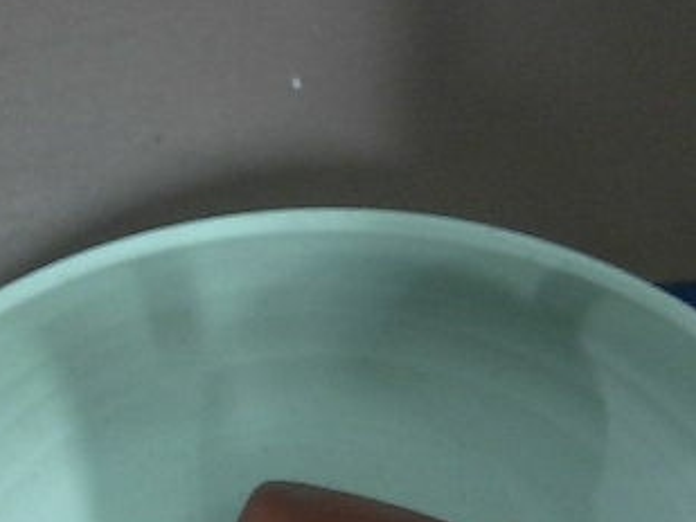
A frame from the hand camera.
Query: Straight-line distance, the spot at x=663, y=219 to the spot at x=555, y=493? In millimetres, please. Answer in JSON.
Result: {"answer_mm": 49}
Query: What depth would a depth sensor at the camera report for the spot at x=690, y=374? In millimetres, please. Answer in JSON.
Result: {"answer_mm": 157}
Query: Report the depth value at the spot at x=183, y=7. In millimetres, please. Answer in JSON.
Result: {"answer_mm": 166}
Query: Judging from the image, how far is the spot at x=127, y=196 from the spot at x=77, y=68? In millimetres, please. Answer in JSON.
Result: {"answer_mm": 22}
Query: Find the depth of the spot at x=480, y=419. In millimetres, please. Answer in JSON.
Result: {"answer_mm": 174}
Query: Now find how far the spot at x=690, y=374 is from the spot at x=480, y=419. In millimetres, please. Answer in JSON.
Result: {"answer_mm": 34}
